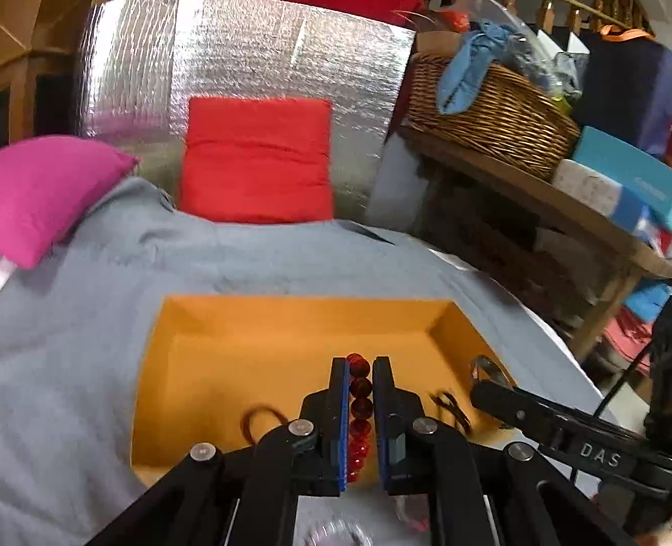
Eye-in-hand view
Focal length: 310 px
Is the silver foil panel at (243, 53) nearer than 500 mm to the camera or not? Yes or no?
no
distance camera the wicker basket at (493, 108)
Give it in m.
Maybe 0.557 m.
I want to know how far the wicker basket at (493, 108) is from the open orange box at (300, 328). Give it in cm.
Around 60.9 cm, point to point.
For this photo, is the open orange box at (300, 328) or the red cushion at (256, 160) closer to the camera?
I'd say the open orange box.
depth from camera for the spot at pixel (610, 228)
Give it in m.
It's about 0.358 m away.
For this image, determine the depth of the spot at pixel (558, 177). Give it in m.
Roughly 0.601 m from the viewpoint.
